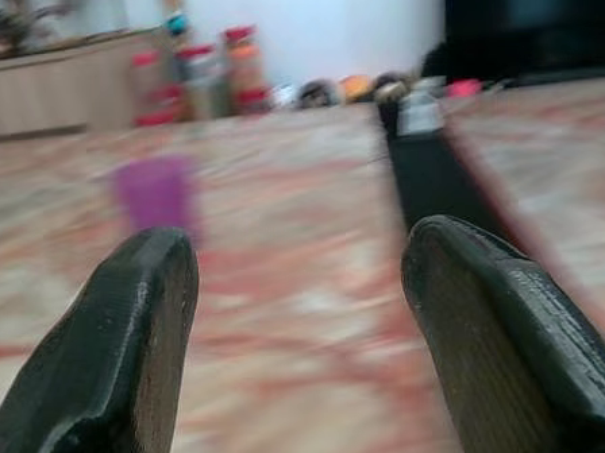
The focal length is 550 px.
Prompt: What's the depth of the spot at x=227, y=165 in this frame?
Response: 85.3 cm.

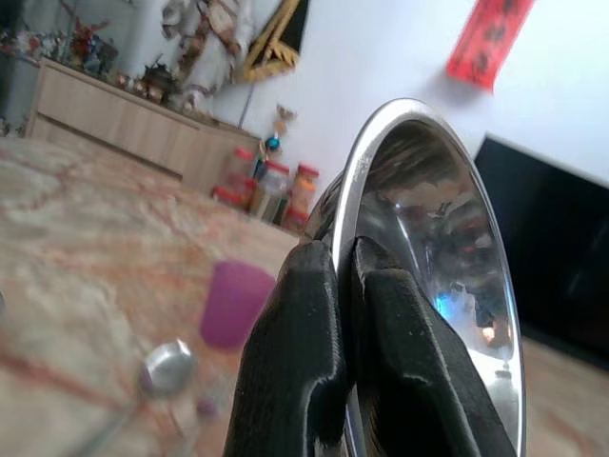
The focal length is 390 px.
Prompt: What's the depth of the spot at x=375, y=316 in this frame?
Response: 6.8 cm.

